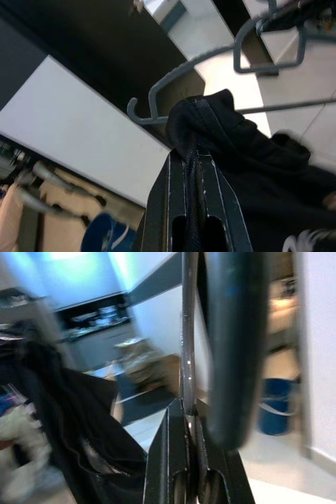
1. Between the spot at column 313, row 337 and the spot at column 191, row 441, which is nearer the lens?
spot at column 191, row 441
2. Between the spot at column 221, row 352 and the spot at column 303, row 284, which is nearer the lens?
spot at column 221, row 352
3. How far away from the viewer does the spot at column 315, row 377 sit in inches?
35.0
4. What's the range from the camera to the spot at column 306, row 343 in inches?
34.7
